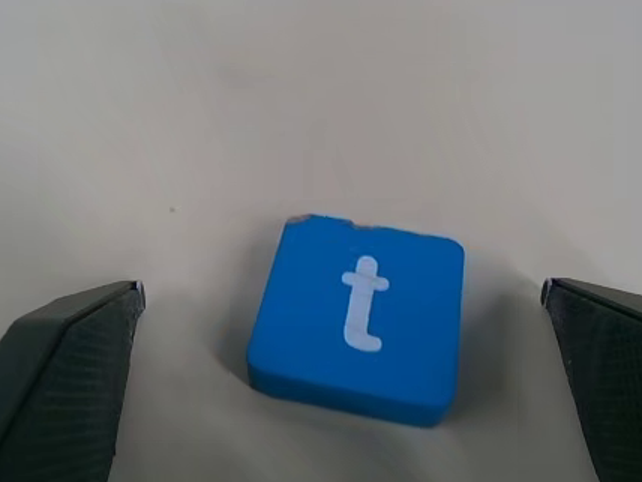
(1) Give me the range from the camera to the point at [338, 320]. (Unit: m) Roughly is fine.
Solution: 0.09
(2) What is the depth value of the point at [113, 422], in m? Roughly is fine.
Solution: 0.08
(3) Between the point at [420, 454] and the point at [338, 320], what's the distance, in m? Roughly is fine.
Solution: 0.03
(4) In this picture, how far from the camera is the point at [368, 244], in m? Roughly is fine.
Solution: 0.10
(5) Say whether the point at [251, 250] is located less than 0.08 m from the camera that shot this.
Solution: No
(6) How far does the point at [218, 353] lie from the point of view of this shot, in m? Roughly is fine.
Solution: 0.10
